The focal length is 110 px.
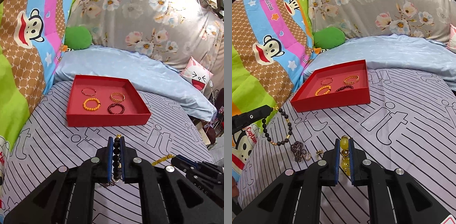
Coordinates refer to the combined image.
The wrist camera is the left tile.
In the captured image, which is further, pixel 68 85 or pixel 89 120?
pixel 68 85

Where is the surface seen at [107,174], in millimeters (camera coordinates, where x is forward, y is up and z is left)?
(69, -46, 3)

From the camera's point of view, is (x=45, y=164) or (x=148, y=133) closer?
(x=45, y=164)

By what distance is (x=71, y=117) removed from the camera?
0.251 meters

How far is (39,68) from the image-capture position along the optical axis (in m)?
0.291

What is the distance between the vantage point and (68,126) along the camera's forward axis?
27.1cm

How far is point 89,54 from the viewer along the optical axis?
29.45 inches

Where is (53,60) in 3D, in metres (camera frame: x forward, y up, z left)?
(0.414, 0.247, 0.286)

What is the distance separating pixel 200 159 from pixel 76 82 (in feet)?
1.916

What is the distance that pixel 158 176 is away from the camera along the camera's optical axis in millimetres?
64

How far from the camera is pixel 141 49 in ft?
3.470

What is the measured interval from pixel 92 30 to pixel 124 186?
1280 mm

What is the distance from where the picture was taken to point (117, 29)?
885mm

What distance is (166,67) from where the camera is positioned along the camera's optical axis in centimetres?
109.1

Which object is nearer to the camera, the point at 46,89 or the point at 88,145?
the point at 88,145

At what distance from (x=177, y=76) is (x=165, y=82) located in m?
0.487

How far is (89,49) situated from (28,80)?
2.632 ft
